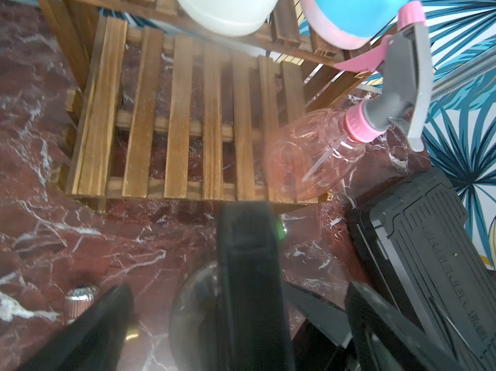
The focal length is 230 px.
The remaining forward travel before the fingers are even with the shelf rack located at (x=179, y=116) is 211mm.
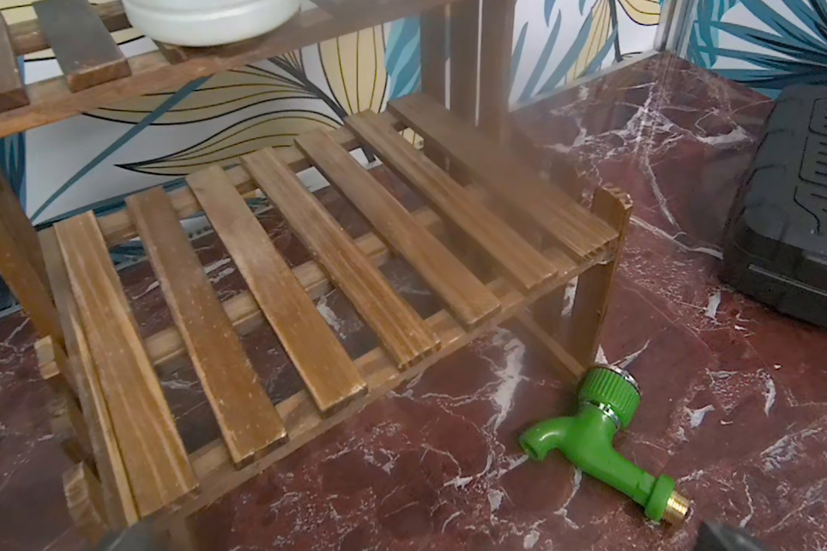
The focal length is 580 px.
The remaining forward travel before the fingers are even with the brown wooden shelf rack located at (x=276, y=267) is 218mm.
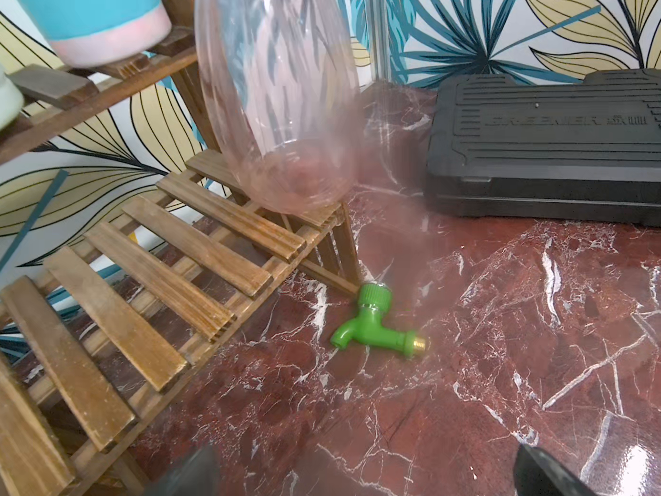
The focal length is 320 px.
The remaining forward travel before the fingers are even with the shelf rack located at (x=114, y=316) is 152mm.
